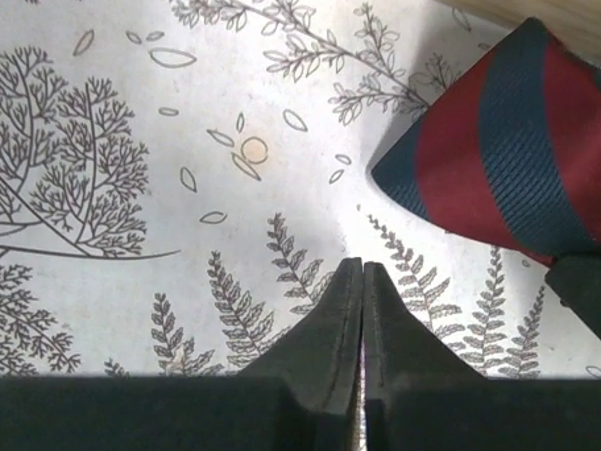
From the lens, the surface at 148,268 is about 0.156m away.
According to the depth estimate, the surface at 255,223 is 0.161m from the camera.
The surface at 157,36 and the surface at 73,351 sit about 0.083m from each other.
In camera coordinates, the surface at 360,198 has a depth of 0.167m.
